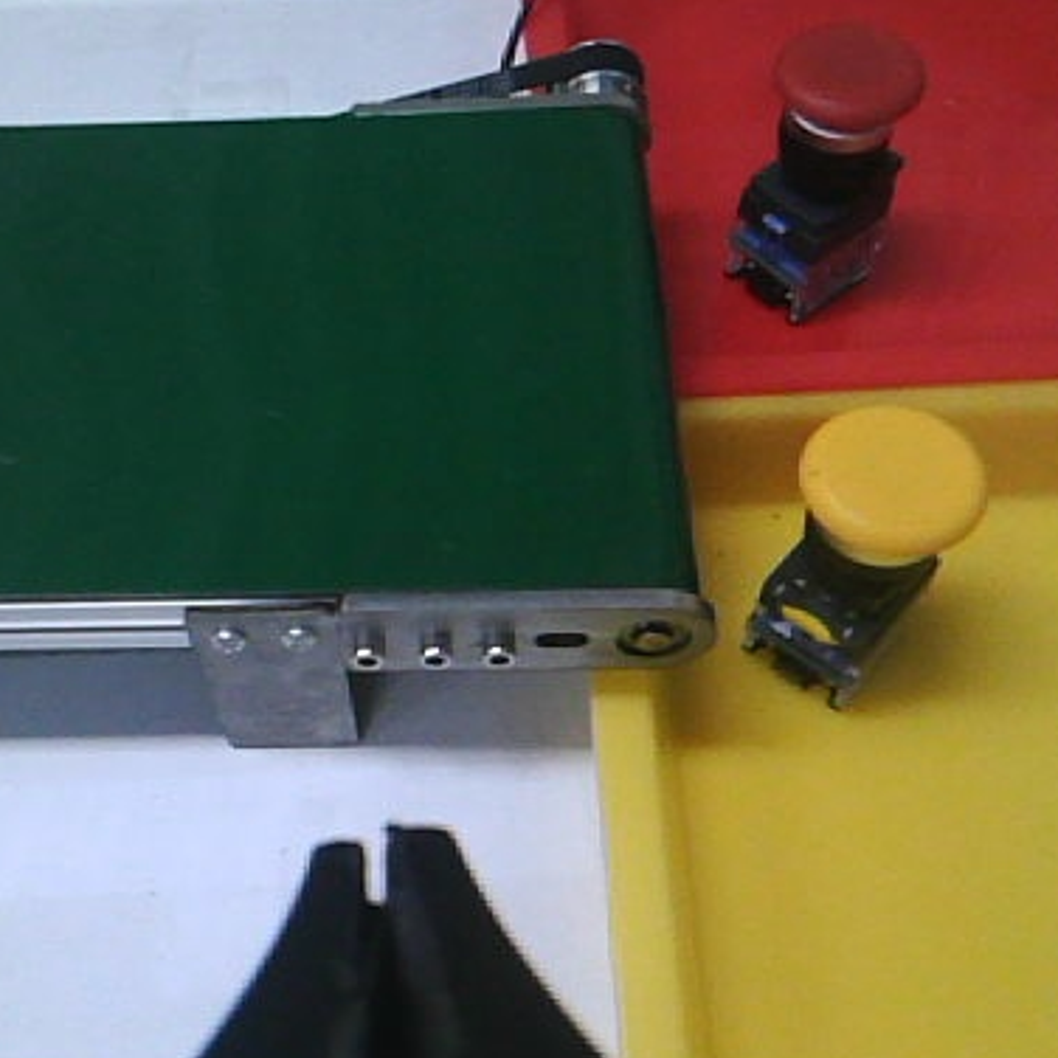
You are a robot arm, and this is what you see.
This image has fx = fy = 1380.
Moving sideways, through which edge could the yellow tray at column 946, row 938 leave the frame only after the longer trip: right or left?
left
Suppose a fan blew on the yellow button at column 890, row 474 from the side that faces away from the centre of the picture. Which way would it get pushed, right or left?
left
